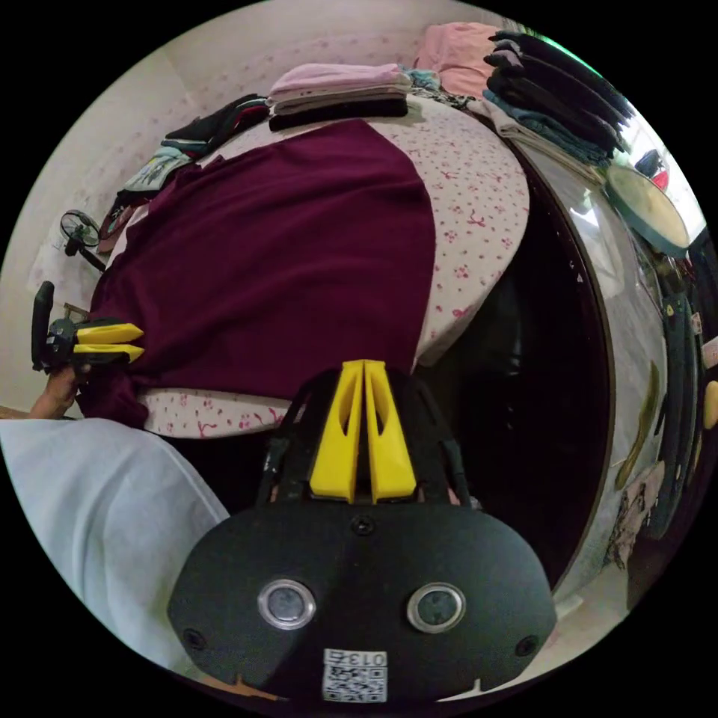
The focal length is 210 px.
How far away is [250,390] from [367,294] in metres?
0.15

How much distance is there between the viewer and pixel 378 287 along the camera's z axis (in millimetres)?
195

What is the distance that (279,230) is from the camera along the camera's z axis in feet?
0.73

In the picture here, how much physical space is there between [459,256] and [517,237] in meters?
0.11

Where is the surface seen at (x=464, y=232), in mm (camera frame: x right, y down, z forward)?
(125, -160, 205)

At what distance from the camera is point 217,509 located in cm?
16.4

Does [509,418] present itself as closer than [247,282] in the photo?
No

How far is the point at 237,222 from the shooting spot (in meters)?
0.24

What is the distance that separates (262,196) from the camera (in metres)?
0.24

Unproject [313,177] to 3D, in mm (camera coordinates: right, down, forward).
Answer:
(-70, -284, 239)

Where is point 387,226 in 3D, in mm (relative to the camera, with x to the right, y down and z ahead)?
(30, -156, 207)

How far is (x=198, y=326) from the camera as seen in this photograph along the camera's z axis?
0.21 metres

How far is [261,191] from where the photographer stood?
24.7 centimetres

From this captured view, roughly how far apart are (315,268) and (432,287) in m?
0.12

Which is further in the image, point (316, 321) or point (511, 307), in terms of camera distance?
point (511, 307)

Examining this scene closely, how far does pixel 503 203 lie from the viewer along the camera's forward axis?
0.689ft

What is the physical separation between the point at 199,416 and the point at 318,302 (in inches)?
7.61

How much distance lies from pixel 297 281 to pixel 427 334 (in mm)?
143

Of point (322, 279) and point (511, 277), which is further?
point (511, 277)

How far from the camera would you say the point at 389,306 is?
0.19 meters

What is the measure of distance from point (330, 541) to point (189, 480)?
0.24 metres
